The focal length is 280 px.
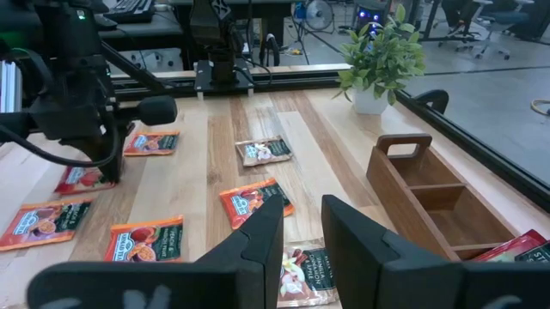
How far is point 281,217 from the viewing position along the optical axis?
0.279ft

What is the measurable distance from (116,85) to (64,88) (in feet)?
1.23

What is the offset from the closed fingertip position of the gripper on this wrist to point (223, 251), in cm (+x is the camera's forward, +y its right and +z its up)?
(-4.6, -2.2, -0.3)

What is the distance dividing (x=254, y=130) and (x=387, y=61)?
25.3 centimetres

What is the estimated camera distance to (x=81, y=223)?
0.31 metres

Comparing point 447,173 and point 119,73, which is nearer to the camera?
point 447,173

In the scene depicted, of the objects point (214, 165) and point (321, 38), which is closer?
point (214, 165)

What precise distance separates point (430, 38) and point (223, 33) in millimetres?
4849

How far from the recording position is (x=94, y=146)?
1.074 ft

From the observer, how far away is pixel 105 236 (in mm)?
296

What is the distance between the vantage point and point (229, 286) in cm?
3.6

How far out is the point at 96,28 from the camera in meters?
0.30

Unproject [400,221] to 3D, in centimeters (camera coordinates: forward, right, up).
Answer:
(30.1, 13.4, -7.1)

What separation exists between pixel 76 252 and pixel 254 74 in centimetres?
51.2

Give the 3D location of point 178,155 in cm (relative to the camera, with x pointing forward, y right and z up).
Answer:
(42.2, -14.8, 0.0)

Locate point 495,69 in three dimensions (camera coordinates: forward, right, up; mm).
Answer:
(3385, 2688, 1066)

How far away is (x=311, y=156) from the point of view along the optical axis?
42.6cm

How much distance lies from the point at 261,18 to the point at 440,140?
766mm

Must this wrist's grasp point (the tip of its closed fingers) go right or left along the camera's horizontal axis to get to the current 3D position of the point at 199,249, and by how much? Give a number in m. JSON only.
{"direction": "left", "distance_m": 0.089}

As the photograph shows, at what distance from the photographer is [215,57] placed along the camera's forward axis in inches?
22.87

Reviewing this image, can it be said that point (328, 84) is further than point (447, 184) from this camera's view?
Yes

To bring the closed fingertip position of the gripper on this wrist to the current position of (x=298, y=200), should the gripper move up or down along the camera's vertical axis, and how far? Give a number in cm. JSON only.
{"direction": "down", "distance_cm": 3.7}

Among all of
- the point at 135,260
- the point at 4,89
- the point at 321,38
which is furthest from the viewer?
the point at 321,38

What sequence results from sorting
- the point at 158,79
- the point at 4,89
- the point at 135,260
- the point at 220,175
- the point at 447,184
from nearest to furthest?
1. the point at 135,260
2. the point at 447,184
3. the point at 220,175
4. the point at 4,89
5. the point at 158,79

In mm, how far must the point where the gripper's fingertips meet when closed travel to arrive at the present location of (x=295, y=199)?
242

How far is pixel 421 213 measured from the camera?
0.27 metres

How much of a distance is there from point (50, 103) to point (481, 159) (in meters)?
0.55
